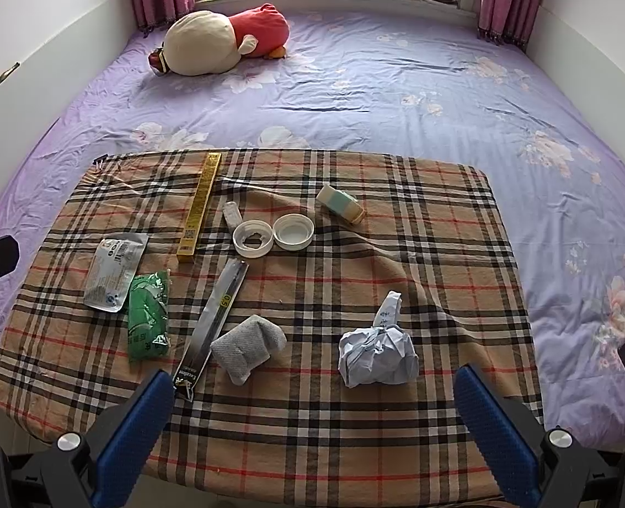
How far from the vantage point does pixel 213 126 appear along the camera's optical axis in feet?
2.945

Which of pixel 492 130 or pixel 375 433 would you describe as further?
pixel 492 130

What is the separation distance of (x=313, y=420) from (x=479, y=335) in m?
0.166

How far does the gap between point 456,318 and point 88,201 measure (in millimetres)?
470

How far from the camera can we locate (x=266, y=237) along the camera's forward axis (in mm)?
340

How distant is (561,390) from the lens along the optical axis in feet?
1.517

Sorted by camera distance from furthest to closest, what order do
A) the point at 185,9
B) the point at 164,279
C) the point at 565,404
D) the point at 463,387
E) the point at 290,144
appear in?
the point at 185,9, the point at 290,144, the point at 565,404, the point at 164,279, the point at 463,387

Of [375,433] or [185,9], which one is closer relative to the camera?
[375,433]

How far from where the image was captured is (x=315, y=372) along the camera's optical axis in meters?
0.262

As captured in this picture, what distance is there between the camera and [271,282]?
0.312 m

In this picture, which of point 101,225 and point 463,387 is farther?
point 101,225

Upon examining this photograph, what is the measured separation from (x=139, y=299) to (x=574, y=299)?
79.8 centimetres

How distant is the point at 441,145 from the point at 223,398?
850 millimetres

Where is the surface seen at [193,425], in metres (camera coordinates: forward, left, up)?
(0.233, 0.096, -0.135)

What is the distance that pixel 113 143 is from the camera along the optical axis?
0.847 metres

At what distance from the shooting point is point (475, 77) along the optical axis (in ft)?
3.772

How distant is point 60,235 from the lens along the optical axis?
1.163ft

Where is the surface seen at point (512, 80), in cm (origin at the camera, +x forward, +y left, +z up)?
(116.0, -86.8, 77.6)

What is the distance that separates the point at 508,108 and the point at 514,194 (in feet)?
1.670

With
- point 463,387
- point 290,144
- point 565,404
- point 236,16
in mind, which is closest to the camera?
point 463,387

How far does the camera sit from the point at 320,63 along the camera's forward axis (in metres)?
1.150

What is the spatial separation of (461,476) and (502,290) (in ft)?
0.609

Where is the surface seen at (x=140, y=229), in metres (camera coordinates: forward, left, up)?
(0.354, 0.197, 0.030)
